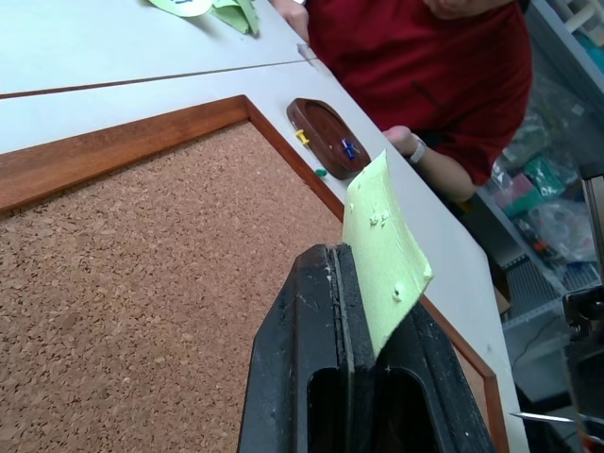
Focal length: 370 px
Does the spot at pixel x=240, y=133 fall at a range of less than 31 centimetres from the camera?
Yes

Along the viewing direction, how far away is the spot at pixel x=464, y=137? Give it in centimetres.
Approximately 77.8 centimetres

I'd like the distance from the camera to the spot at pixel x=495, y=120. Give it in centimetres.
Approximately 76.3 centimetres

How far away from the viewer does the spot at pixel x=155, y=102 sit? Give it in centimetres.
Approximately 22.6 centimetres

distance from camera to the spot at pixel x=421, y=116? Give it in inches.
Approximately 29.6 inches

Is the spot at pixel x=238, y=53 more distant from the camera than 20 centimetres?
Yes

